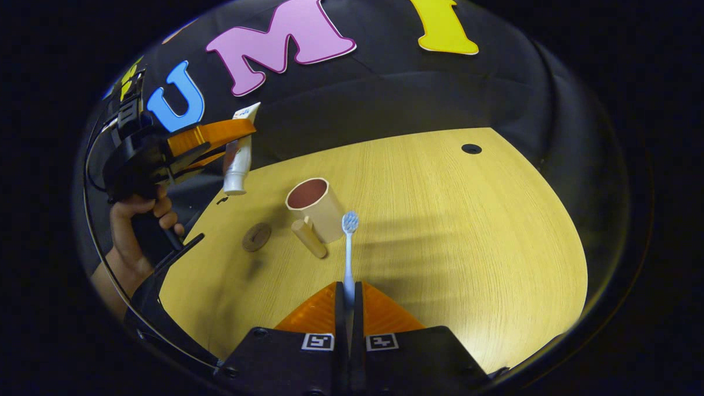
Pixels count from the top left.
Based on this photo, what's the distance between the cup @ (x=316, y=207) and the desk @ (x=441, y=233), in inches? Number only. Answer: 7.8
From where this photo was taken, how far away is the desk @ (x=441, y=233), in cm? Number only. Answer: 26.3
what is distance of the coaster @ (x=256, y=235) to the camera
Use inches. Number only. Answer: 15.7
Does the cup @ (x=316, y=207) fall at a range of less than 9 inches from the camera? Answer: No
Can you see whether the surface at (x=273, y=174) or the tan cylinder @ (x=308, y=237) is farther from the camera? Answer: surface at (x=273, y=174)
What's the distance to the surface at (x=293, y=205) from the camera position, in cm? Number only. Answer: 29.4
